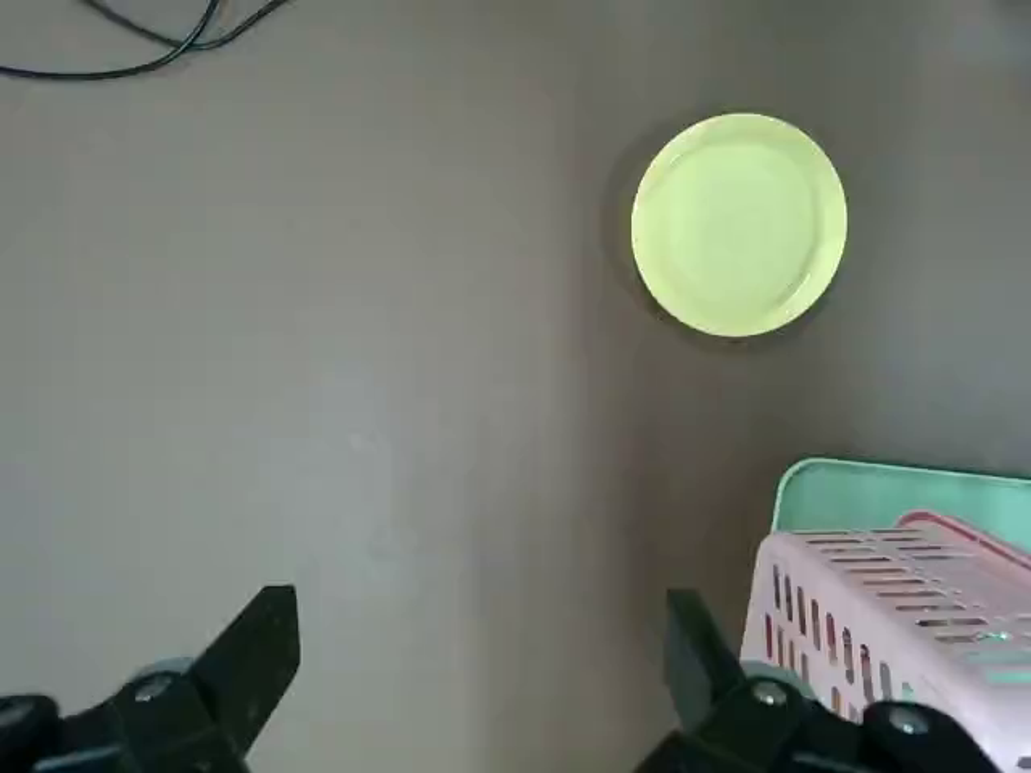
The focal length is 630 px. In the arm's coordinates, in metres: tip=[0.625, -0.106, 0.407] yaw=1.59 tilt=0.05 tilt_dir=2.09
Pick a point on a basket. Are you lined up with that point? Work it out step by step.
Basket: pixel (914, 611)
Where the gripper would land: (498, 404)
Gap right in the image ≈ 0.223 m
Gap up in the image ≈ -0.084 m
Image right, in the arm's axes = (cos(yaw), sin(yaw)) = (cos(1.59), sin(1.59)) = (-0.019, 1.000)
Image up, in the arm's axes = (-sin(yaw), cos(yaw)) = (-1.000, -0.019)
Move = gap right × image right + gap up × image up = 0.223 × (-0.019, 1.000) + (-0.084) × (-1.000, -0.019) = (0.080, 0.225) m
New position = tip + move = (0.625, -0.106) + (0.080, 0.225) = (0.705, 0.119) m
Distance to move = √(0.080² + 0.225²) = 0.239 m
Lined up (within 0.02 m)? 0.239 ≥ 0.02, so no
